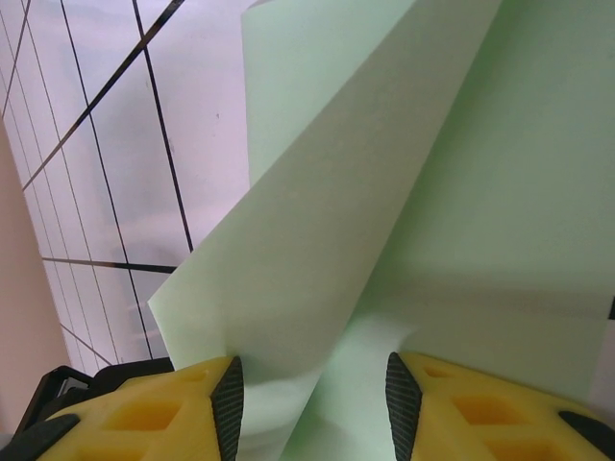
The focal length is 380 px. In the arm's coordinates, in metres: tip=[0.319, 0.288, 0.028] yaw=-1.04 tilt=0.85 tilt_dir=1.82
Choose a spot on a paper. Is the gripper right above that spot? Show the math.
Paper: at (267, 290)
Spot straight below the gripper: (360, 348)
Offset right in the image ≈ -0.016 m
Offset up in the image ≈ 0.018 m
Image right, in the arm's axes = (cos(yaw), sin(yaw)) = (cos(-1.04), sin(-1.04)) = (0.506, -0.862)
Image up, in the arm's axes = (-sin(yaw), cos(yaw)) = (0.862, 0.506)
Move = offset right · image right + offset up · image up = -0.016 · (0.506, -0.862) + 0.018 · (0.862, 0.506) = (0.007, 0.023) m
New position = tip + move = (0.319, 0.288) + (0.007, 0.023) = (0.326, 0.311) m
Length of the move = √(0.007² + 0.023²) = 0.024 m
Lined up (within 0.02 m)? 0.024 ≥ 0.02, so no
